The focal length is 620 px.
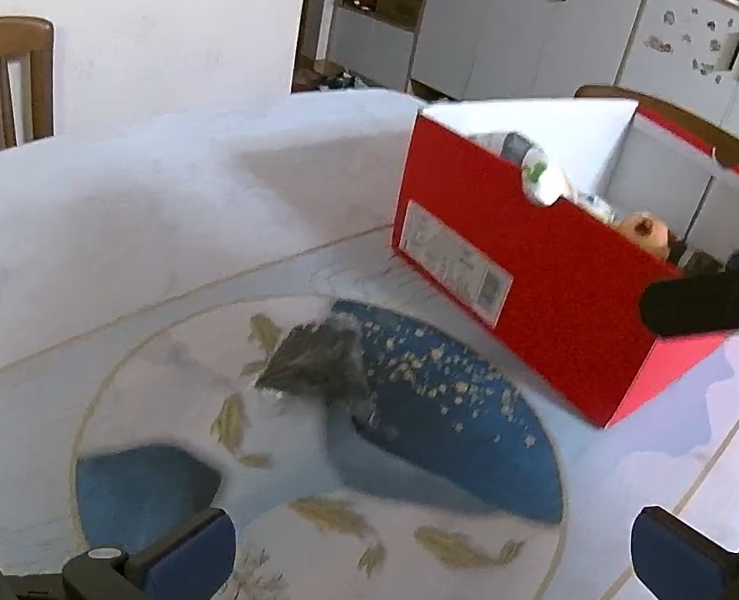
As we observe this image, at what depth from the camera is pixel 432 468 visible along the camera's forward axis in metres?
0.292

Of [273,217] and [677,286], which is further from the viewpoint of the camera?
[273,217]

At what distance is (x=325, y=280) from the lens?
0.406 meters

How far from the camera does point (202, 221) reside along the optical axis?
17.52 inches

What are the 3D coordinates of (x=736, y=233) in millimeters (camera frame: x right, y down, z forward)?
(321, -67, 475)

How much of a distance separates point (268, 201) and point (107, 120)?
0.901 metres

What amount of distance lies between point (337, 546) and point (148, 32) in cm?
118.5

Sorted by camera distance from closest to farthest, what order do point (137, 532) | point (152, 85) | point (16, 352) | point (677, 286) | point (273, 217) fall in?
point (677, 286) → point (137, 532) → point (16, 352) → point (273, 217) → point (152, 85)

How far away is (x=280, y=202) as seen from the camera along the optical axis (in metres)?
0.481

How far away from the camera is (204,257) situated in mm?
409

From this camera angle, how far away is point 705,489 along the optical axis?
0.982 ft

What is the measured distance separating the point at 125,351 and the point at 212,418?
72 mm

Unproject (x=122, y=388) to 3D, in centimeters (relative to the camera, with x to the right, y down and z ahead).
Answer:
(-13.1, 4.4, 30.5)

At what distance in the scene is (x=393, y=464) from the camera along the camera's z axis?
0.292 metres

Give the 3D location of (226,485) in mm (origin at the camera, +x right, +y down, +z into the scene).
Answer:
(-67, 83, 268)

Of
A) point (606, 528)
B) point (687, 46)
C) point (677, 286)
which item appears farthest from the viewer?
point (687, 46)

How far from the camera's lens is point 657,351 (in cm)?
29.6

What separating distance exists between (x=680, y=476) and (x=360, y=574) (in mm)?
193

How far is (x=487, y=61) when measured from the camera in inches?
94.22

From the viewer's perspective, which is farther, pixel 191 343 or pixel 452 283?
pixel 452 283

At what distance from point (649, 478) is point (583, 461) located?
4.1cm

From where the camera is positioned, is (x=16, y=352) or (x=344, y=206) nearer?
(x=16, y=352)

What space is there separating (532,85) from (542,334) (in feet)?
7.147
